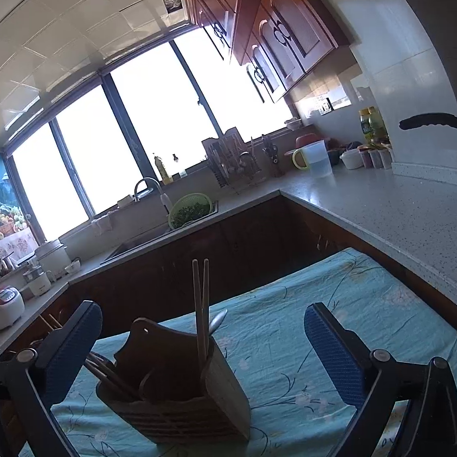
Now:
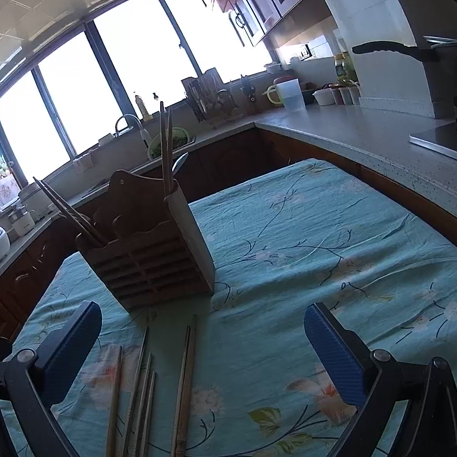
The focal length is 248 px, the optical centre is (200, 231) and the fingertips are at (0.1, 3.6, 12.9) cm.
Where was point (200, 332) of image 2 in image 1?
out of view
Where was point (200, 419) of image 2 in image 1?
out of view
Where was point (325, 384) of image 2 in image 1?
out of view
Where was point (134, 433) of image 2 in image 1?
out of view
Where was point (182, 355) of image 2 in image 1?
out of view
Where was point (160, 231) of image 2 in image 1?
[194, 403]
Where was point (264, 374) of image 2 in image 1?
out of view
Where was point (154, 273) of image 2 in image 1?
[186, 428]
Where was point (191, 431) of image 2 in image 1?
out of view
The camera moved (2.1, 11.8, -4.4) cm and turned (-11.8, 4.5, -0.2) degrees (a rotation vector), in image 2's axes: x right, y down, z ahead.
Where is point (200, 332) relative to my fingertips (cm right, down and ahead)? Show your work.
Match in image 1: out of view, so can't triangulate
Estimated depth ≈ 24.9 cm
Right of the camera ≈ 0.0 cm
Down from the camera ≈ 10.8 cm
Offset = (right, down, depth) - fingertips = (0.0, 10.8, 24.9) - (0.1, 3.6, 12.9) = (-0.1, 7.2, 12.0) cm
Would closing now pinch that exact spot? no
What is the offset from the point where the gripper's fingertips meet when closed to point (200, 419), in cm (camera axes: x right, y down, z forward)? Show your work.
Match in image 1: out of view, so can't triangulate
Estimated depth ≈ 16.1 cm
Right of the camera ≈ 0.0 cm
Down from the camera ≈ 15.5 cm
Offset = (right, down, depth) - fingertips = (0.0, 15.5, 16.1) - (0.1, 3.6, 12.9) = (-0.1, 11.9, 3.2) cm
Would closing now pinch that exact spot? no
